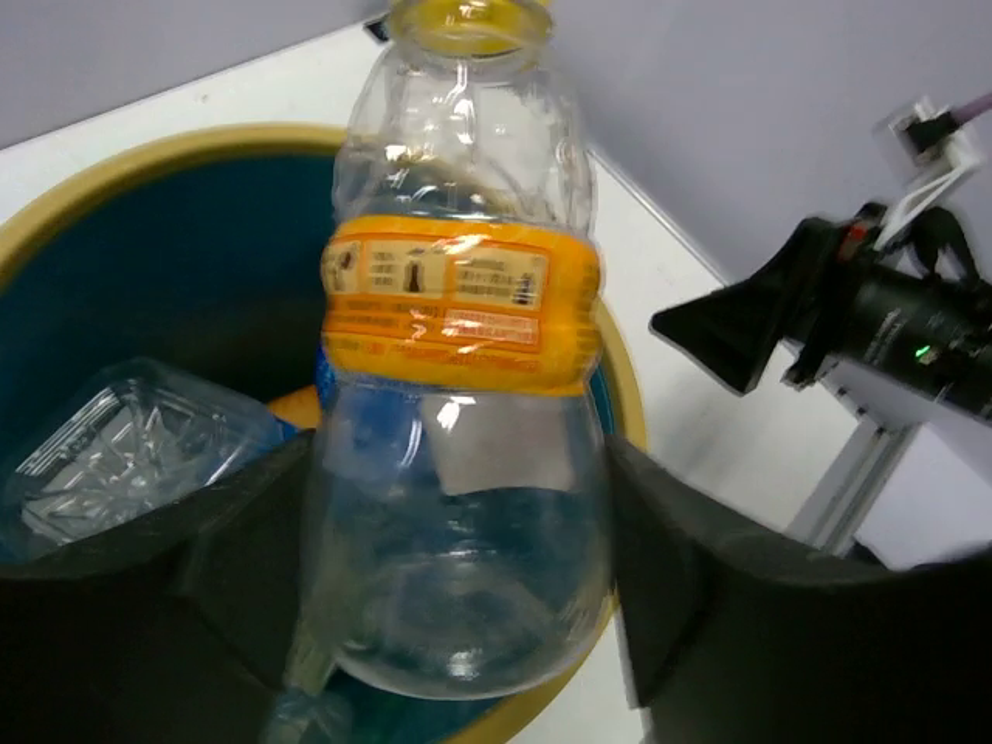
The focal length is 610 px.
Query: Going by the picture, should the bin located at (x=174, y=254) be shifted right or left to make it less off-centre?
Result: right
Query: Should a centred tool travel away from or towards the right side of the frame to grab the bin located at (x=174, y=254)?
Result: away from
